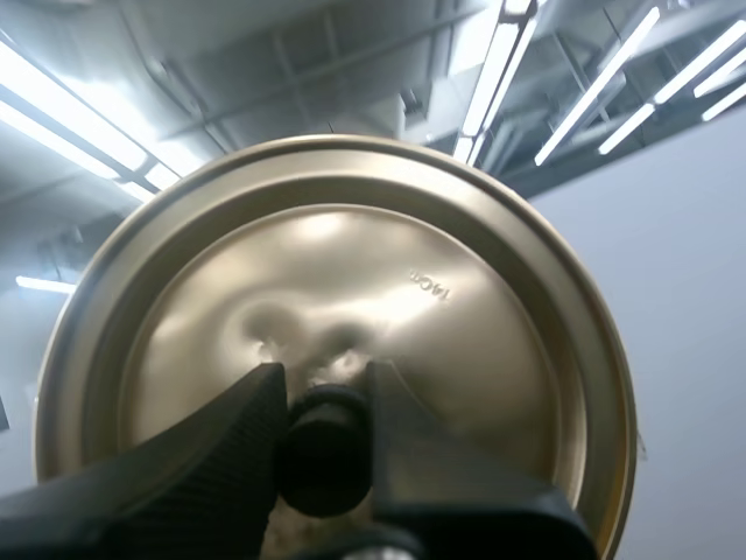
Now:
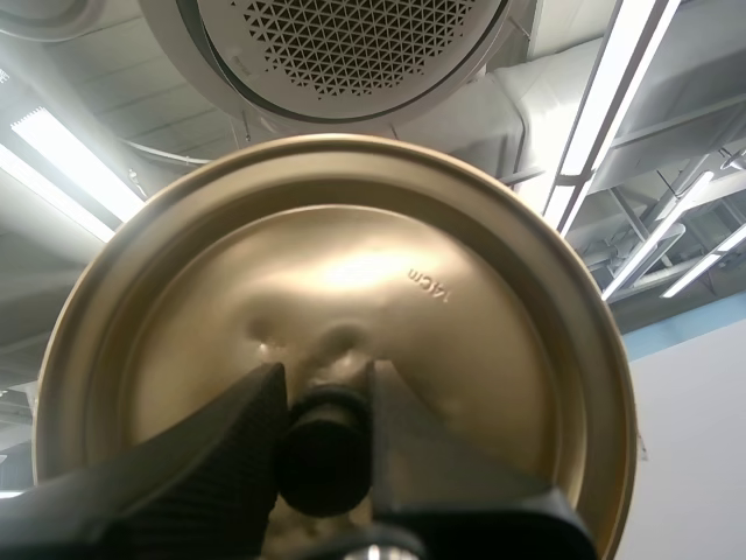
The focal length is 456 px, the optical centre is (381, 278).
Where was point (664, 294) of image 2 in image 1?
[600, 149]
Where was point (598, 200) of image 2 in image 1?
[542, 48]
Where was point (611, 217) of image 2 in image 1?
[554, 67]
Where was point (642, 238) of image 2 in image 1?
[584, 90]
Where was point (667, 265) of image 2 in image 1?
[604, 119]
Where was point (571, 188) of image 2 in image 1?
[515, 27]
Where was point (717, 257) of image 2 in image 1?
[653, 110]
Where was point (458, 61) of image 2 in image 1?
out of view
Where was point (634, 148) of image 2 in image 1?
out of view
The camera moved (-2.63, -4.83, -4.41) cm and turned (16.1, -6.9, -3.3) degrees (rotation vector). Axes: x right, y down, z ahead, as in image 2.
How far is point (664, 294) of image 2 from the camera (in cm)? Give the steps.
In image 1: (600, 149)
Lens distortion: small
Without the rotation = (600, 149) rotated by (-16.1, 6.9, 3.3) degrees = (666, 291)
Parallax in y = 291 - 294 = -3 px, too small to triangulate
Depth ≈ 492.9 cm
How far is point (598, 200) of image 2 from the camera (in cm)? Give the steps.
In image 1: (542, 48)
Lens distortion: small
Without the rotation = (542, 48) rotated by (-16.1, 6.9, 3.3) degrees = (598, 195)
Parallax in y = 195 - 200 = -5 px, too small to triangulate
Depth ≈ 379.7 cm
